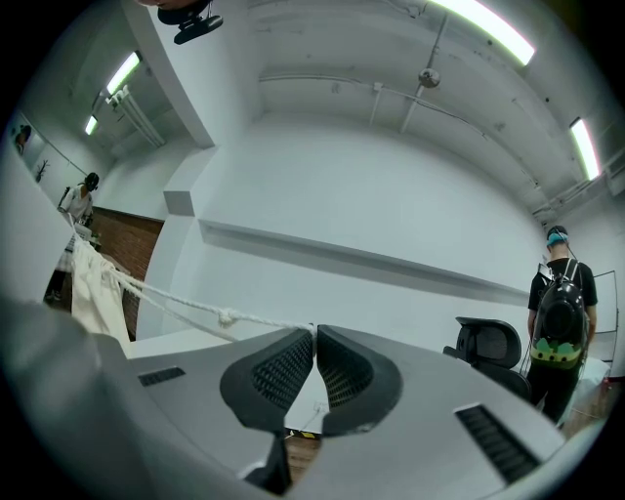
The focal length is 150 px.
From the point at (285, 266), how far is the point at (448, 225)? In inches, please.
55.4 inches
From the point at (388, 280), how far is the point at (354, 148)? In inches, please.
48.9 inches
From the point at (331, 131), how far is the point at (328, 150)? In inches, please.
14.7 inches
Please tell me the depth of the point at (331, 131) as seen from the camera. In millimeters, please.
1327 millimeters
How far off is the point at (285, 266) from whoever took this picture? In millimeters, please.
1074 millimeters
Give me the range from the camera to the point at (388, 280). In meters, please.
1.029 meters
